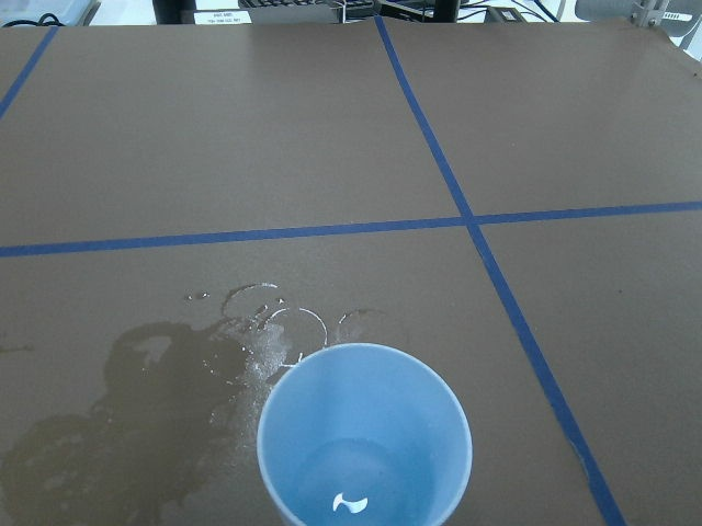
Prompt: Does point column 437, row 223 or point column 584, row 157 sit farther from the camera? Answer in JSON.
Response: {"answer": "point column 584, row 157"}

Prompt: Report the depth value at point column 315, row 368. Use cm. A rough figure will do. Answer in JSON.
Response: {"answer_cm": 20}

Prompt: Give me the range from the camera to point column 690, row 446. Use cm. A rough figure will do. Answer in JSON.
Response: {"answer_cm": 27}

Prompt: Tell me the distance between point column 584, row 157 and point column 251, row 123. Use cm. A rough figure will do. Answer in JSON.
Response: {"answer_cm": 31}

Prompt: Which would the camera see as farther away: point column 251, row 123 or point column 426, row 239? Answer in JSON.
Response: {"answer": "point column 251, row 123"}

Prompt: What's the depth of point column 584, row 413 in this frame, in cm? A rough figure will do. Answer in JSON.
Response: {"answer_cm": 28}

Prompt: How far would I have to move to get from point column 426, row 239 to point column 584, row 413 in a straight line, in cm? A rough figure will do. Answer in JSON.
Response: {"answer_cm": 16}

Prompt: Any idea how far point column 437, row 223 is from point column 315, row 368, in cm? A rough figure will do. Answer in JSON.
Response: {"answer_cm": 22}

